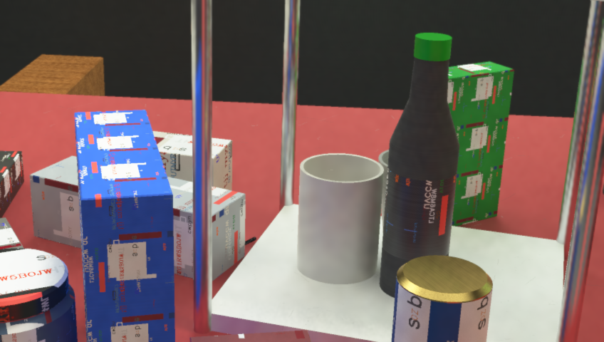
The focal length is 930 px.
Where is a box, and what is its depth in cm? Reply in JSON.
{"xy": [125, 229], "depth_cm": 55.5}
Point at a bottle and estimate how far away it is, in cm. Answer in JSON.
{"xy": [421, 165], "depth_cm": 77.4}
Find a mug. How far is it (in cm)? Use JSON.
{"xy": [339, 218], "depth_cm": 82.2}
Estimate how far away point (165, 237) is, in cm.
56.4
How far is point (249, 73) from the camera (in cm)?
354.7
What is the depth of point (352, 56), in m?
3.512
